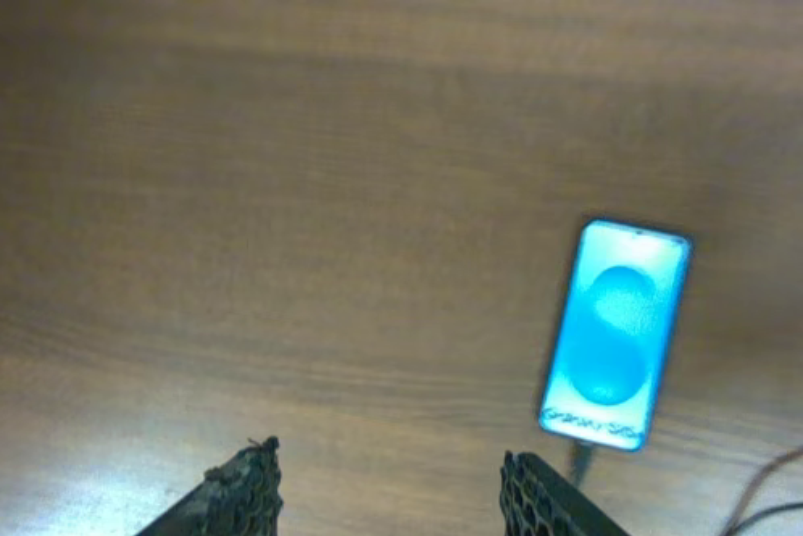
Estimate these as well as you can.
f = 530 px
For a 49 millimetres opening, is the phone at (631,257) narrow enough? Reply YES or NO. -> NO
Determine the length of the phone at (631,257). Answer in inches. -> 6.3 inches
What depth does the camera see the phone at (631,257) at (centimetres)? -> 37.7 centimetres
